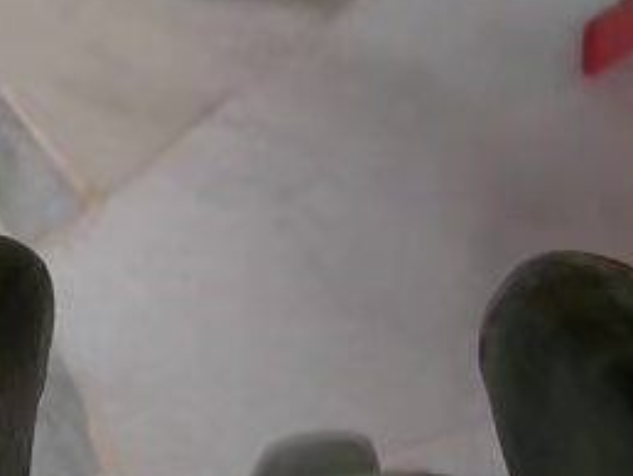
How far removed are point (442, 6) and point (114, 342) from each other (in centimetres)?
30.5

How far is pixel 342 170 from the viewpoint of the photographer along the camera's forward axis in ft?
2.04

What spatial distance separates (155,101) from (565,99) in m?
0.26

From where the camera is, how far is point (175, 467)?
550 mm

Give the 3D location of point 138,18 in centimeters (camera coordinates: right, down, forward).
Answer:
(-11.5, -14.1, 63.6)

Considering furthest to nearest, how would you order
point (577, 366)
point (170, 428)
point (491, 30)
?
1. point (491, 30)
2. point (170, 428)
3. point (577, 366)

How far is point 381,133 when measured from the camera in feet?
2.07

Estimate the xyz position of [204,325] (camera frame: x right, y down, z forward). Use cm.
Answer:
(-6.6, 5.2, 57.9)

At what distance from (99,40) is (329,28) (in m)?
0.15

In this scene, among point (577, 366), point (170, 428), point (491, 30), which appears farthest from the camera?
point (491, 30)

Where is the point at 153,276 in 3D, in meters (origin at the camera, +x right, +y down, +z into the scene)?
(-0.098, 0.023, 0.584)

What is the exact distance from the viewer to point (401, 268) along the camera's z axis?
0.60 meters

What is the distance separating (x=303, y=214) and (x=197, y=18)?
0.15 metres

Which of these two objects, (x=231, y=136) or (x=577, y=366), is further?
(x=231, y=136)

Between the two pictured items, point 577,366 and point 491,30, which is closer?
point 577,366

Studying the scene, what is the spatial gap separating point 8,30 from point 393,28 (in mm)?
247

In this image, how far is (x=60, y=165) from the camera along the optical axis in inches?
23.56

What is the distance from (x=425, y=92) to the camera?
0.65m

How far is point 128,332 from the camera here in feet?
1.87

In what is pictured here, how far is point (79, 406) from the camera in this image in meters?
0.55

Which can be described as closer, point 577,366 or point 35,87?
point 577,366

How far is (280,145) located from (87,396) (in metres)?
0.19

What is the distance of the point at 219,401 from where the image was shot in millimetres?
565
